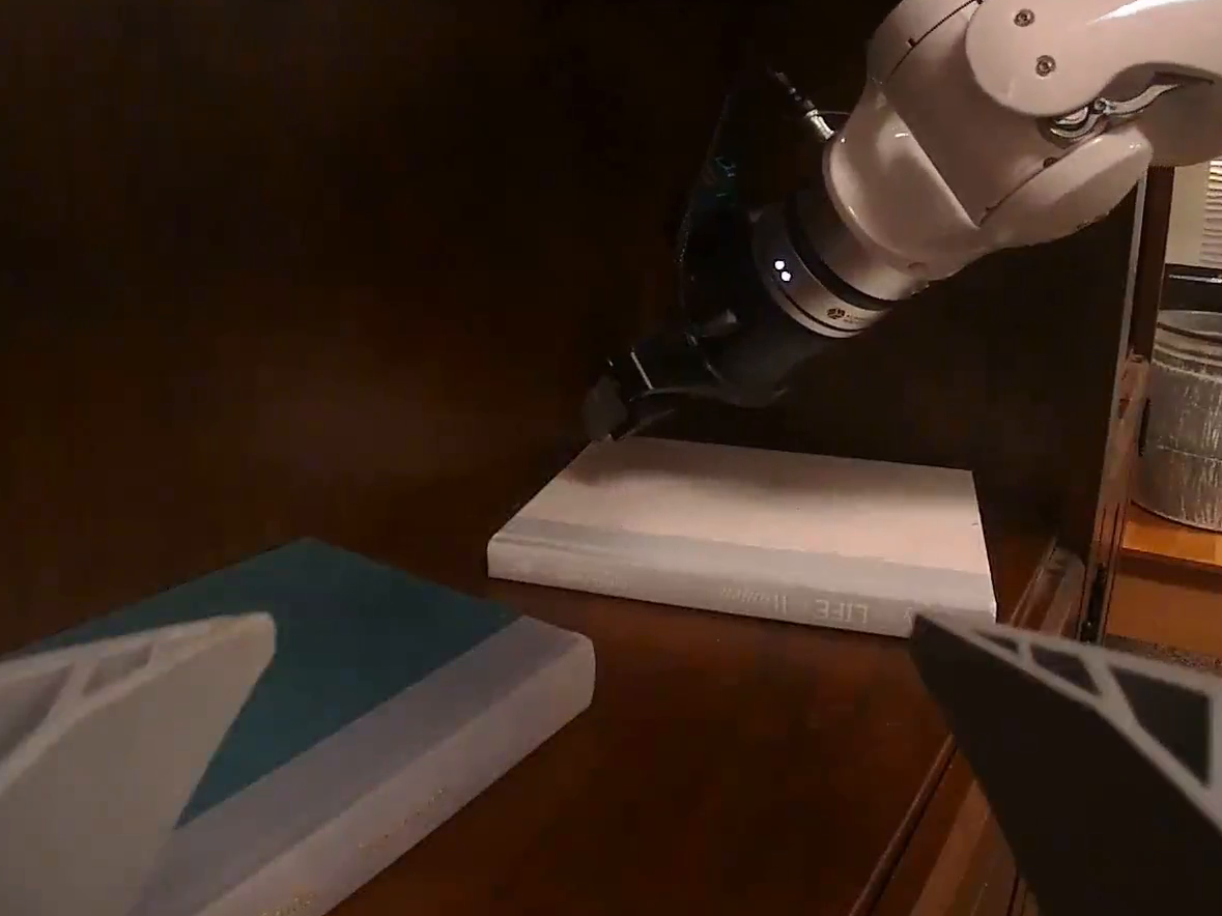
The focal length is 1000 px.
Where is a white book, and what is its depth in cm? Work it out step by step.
Location: (666, 520)
Endpoints: (523, 506), (989, 559)
Size in pixels = √((989 - 523)² + (559 - 506)²) = 469 px
Actual size ≈ 23.7 cm
Distance from the camera = focal length × actual size / size in pixels = 1000 × 23.7 / 469 = 50.5 cm
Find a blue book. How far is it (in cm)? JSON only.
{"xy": [399, 692], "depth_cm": 34.1}
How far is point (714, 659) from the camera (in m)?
0.426
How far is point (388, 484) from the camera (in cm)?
51.2
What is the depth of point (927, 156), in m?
0.384
